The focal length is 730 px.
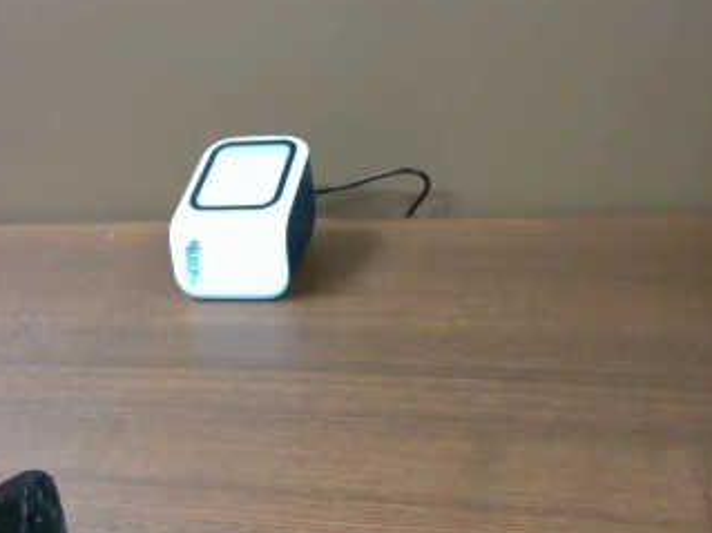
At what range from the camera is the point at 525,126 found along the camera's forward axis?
59.2 centimetres

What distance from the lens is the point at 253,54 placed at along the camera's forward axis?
2.025 feet

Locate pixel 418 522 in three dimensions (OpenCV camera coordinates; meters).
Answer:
(0.029, 0.117, 0.333)

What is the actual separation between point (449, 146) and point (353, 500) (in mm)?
350

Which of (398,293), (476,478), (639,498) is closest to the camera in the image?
(639,498)

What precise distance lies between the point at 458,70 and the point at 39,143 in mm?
404

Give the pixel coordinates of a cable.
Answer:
(425,179)

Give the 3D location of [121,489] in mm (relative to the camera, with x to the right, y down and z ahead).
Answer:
(-118, 113, 380)

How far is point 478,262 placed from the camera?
550mm

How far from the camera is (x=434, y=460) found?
1.203 feet

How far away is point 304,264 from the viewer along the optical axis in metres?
0.581

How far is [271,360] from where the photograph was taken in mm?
466

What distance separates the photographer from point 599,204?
60.9 centimetres

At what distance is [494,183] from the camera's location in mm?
623

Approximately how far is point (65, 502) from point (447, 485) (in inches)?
7.50

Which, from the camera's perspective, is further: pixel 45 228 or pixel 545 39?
pixel 45 228

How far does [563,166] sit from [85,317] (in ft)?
1.300

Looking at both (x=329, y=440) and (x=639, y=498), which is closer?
(x=639, y=498)
